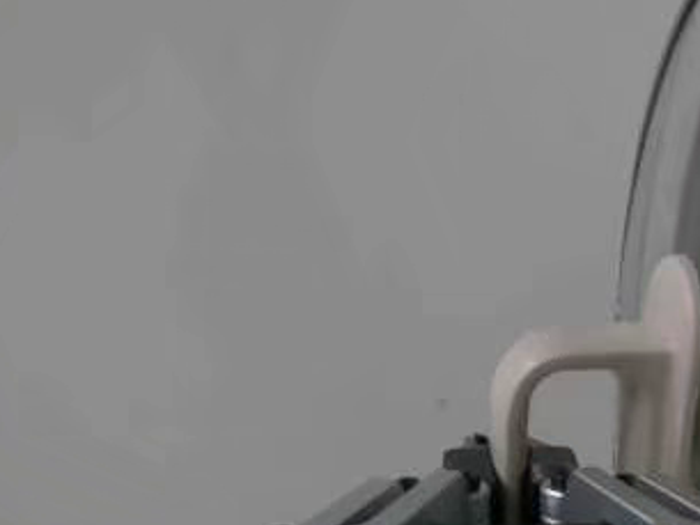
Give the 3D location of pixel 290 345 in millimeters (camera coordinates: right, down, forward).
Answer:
(-37, 54, 503)

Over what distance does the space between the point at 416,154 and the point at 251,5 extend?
13.7 cm

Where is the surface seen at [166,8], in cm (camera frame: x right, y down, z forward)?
(-11.2, -15.9, 49.5)

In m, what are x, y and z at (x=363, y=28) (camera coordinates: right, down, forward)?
(0.010, -0.145, 0.474)

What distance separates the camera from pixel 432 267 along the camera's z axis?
19.01 inches

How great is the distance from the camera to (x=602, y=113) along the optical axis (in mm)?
456

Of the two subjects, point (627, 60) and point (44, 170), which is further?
point (44, 170)

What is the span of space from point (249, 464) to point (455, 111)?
0.882ft

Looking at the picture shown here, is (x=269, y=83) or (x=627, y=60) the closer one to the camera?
(x=627, y=60)

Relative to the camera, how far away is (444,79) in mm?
469

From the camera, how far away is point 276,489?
51.5 centimetres

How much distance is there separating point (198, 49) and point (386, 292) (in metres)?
0.193

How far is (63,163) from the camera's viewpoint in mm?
516

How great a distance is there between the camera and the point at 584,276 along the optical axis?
1.537 ft

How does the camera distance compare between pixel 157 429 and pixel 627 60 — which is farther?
pixel 157 429

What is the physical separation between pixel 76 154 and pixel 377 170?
0.634 ft

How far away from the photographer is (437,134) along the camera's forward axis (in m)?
0.474

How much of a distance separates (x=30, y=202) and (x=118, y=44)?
0.117 metres

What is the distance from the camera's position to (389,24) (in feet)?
1.547

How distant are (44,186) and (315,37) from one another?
20.0 centimetres

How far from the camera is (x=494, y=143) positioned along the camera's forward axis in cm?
46.8
